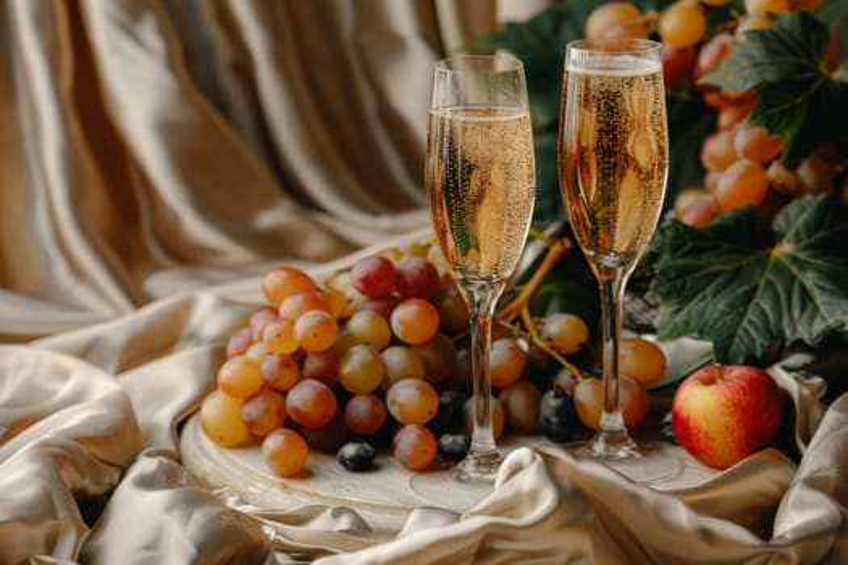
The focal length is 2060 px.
[request] What length does the bunch of grapes at (399, 370) have?
[reply] ~25.0 cm
[request] Let me know the depth of the red apple.
[reply] ~110.6 cm
[request] Is the dark purple grape at (558, 415) bigger than the tall stemmed glass at (480, 205), or the other way around?
[reply] the tall stemmed glass
[request] How wide is the dark purple grape at (558, 415), so I know how far to open the claw?
[reply] ~2.0 cm
[request] Give me a length estimate for the glass stem at (482, 376).
[reply] ~10.1 cm
[request] The glass stem at (482, 376) width?
[reply] ~0.9 cm
[request] camera to the bunch of grapes at (399, 370) distance pls
[reply] ~114.9 cm
[request] Teleop here, how wide is the green leaf at (789, 83) so I can set the jaws?
[reply] ~8.2 cm
